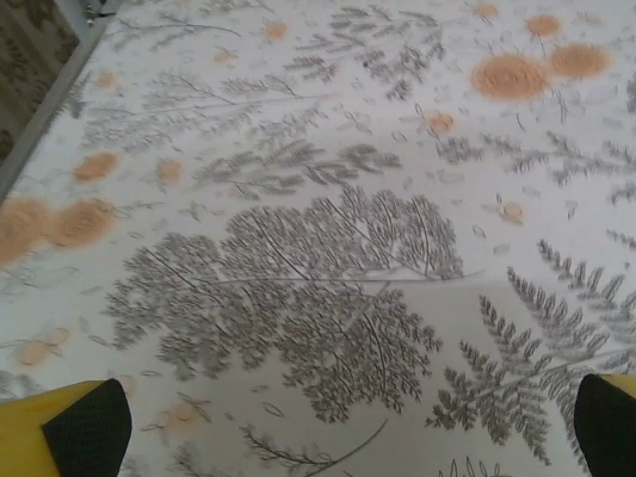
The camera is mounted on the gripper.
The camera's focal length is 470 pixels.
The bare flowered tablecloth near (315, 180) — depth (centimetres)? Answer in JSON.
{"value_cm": 23.3}
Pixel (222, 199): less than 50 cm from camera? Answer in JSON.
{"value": true}
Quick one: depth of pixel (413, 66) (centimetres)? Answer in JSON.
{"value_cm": 27.1}
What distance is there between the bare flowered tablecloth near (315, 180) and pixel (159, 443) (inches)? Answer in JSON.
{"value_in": 5.2}
